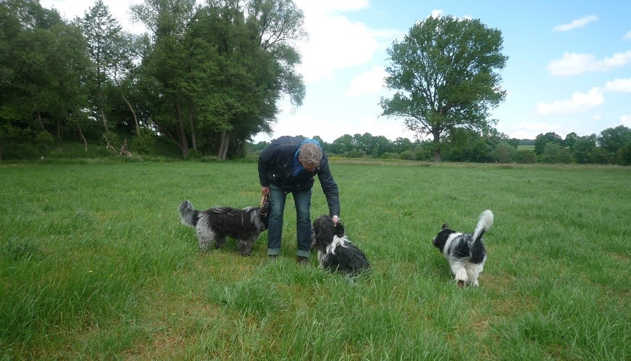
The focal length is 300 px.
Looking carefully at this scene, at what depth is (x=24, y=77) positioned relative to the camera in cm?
2209

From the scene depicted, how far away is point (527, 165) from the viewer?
35688mm

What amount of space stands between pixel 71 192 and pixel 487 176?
24.4 m

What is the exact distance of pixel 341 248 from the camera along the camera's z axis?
4.27 m

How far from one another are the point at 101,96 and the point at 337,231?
40.6 m

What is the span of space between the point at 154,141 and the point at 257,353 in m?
39.7

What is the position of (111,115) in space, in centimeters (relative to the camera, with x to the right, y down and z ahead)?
(-2831, -908, 4147)

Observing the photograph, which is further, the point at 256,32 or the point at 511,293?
the point at 256,32

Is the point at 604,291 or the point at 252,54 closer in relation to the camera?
the point at 604,291

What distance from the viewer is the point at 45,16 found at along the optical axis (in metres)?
31.7

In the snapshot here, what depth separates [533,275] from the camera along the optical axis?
174 inches

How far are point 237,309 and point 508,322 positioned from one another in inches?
108

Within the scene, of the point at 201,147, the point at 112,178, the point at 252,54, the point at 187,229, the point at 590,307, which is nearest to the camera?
the point at 590,307

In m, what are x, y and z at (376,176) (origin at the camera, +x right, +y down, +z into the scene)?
(4.07, -0.26, 19.86)

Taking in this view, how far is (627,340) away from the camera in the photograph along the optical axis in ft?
8.93

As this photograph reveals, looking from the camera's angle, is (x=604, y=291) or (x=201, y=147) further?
(x=201, y=147)

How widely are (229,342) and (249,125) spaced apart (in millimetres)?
40222

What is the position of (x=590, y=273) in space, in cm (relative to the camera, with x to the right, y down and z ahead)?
(409, 139, 445)

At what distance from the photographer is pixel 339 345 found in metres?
2.52

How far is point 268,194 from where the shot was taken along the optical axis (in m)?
4.93

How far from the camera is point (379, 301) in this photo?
3.26 metres

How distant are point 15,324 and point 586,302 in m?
5.48

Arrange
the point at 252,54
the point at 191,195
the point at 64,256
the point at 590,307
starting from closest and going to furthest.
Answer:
1. the point at 590,307
2. the point at 64,256
3. the point at 191,195
4. the point at 252,54
